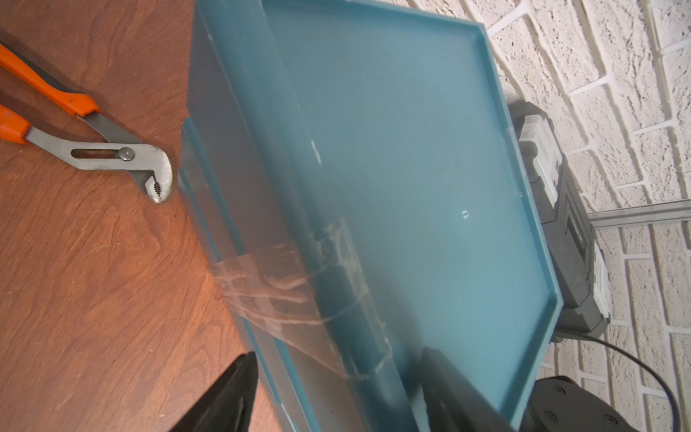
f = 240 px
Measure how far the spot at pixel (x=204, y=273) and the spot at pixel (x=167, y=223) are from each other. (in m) 0.060m
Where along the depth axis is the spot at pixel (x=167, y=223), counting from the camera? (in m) 0.241m
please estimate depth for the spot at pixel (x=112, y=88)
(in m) 0.233m
